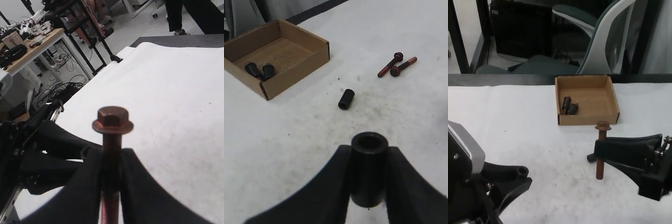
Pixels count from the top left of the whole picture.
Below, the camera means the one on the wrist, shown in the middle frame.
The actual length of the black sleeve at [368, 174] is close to 4 cm.
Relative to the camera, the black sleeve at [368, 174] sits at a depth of 10 cm.
